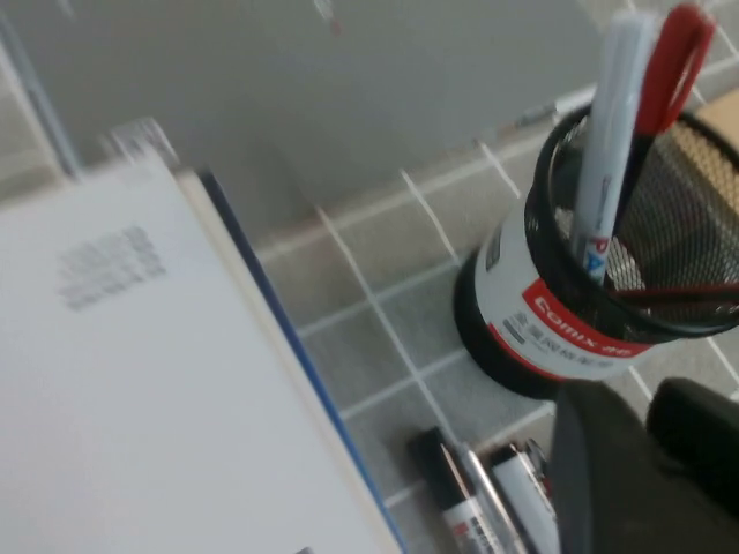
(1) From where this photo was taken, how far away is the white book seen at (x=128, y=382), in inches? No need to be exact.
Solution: 9
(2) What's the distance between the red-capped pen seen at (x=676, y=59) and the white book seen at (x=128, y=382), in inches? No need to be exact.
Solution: 8
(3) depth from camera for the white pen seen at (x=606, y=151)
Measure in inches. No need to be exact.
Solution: 9
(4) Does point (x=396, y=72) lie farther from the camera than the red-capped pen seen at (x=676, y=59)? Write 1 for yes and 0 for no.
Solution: 1
